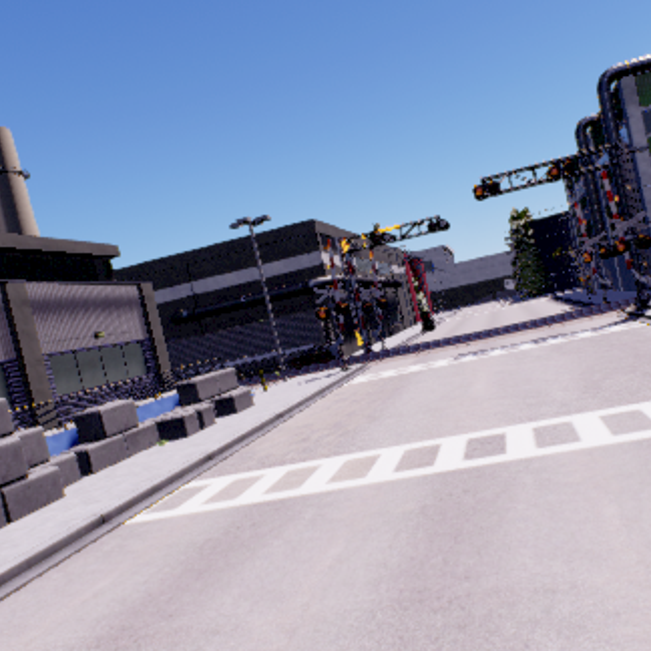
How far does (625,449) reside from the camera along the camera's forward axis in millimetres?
10402

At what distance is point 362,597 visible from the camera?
7253 millimetres

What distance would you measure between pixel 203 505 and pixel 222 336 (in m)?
34.0

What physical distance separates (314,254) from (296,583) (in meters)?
42.4

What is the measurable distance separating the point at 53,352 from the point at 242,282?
94.3ft

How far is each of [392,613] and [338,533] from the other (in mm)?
3057

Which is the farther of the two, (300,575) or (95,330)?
(95,330)

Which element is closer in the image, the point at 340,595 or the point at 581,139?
the point at 340,595

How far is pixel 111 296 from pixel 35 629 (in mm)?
19892

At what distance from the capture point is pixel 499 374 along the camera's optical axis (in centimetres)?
2287

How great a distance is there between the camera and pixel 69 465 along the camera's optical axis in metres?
18.8

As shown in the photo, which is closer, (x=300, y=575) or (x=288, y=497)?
(x=300, y=575)

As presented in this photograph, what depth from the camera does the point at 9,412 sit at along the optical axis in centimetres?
1716

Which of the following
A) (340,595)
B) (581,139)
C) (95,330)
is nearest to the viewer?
(340,595)

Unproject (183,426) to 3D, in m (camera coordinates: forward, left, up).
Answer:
(23.41, 4.97, -3.69)

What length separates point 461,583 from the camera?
697 cm

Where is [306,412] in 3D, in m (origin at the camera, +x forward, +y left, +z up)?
(24.63, 0.64, -3.40)

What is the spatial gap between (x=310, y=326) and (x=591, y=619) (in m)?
40.0

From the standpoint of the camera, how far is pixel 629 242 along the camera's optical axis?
32949mm

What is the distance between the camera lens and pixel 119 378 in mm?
26837

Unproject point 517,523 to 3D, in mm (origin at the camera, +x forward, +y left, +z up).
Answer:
(8318, -2579, -2654)

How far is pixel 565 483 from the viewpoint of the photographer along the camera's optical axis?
944 centimetres

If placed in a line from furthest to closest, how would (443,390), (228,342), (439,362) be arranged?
(228,342)
(439,362)
(443,390)
